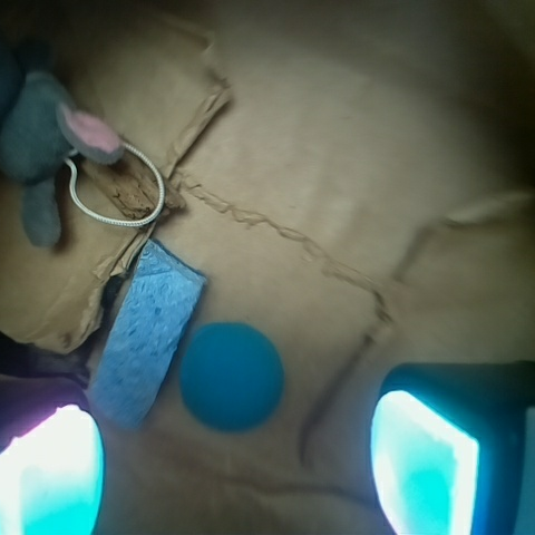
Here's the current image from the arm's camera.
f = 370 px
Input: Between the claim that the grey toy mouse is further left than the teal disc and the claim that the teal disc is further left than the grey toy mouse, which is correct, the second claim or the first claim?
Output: the first claim
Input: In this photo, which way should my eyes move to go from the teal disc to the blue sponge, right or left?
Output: left
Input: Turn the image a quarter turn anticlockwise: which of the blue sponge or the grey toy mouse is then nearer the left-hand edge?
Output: the grey toy mouse
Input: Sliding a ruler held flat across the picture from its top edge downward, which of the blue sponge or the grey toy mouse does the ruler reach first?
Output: the grey toy mouse
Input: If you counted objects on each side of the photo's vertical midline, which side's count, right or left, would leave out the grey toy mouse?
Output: right
